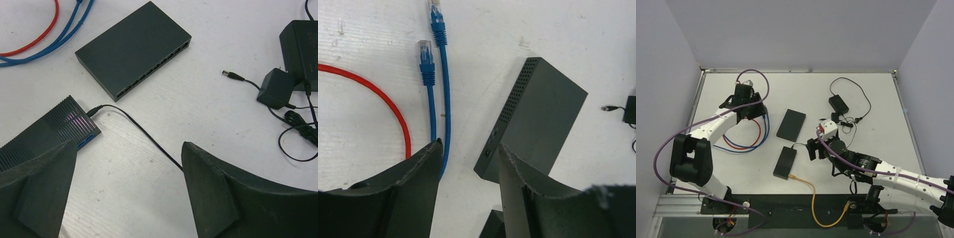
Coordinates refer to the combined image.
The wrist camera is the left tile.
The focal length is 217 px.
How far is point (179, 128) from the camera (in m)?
0.317
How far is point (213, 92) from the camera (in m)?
0.334
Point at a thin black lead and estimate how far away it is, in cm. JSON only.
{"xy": [146, 133], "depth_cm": 31.4}
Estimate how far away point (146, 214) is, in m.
0.281
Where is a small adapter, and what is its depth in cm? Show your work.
Location: (277, 88)
Opposite edges: (269, 107), (284, 71)
Size in pixels = √((284 − 269)² + (107 − 71)²) = 39 px
True size ≈ 5.5 cm
Distance = focal length × true size ÷ size in pixels = 217 × 5.5 ÷ 39 = 30.6 cm
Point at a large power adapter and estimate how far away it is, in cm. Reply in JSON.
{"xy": [313, 49], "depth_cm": 31.2}
